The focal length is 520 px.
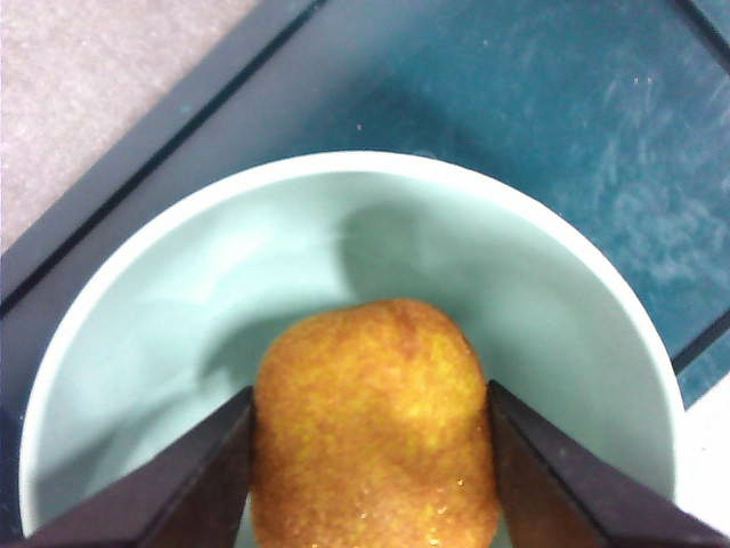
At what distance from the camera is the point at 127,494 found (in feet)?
0.255

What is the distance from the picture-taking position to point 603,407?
0.111 m

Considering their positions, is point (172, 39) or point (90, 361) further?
point (172, 39)

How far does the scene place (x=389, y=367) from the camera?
0.102m

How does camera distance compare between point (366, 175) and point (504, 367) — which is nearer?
point (366, 175)

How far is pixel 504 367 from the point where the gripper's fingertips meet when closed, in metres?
0.035

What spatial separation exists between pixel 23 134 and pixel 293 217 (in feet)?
0.313

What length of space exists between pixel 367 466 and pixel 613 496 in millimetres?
41

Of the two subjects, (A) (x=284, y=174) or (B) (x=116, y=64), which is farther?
(B) (x=116, y=64)

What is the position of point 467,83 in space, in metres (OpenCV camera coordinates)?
(0.026, -0.053, 0.145)

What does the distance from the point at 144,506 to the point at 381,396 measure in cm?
4.3

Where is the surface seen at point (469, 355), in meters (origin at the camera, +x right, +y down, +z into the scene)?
(0.021, 0.018, 0.113)

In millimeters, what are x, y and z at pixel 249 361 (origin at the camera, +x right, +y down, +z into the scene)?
(-33, 23, 139)

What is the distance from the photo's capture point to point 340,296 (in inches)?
5.50

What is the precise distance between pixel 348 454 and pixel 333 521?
12mm

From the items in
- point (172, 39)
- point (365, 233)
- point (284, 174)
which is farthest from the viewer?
point (172, 39)

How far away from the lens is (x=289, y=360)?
0.349ft

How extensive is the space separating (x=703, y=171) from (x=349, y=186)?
0.352 feet

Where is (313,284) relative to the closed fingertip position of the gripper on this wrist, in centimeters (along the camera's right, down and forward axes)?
(-1.7, -2.7, 1.3)

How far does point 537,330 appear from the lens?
122 mm

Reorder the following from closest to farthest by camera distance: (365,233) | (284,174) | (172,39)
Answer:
1. (284,174)
2. (365,233)
3. (172,39)

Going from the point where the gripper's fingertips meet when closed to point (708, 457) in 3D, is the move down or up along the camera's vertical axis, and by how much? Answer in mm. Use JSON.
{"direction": "down", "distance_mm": 25}

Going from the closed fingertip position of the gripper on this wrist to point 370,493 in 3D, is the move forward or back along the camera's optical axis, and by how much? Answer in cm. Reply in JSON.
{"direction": "back", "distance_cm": 2.8}

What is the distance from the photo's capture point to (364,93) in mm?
145

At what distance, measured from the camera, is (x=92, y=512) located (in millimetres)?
74

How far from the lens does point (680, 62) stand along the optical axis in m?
0.144

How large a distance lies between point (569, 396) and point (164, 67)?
13.8 cm
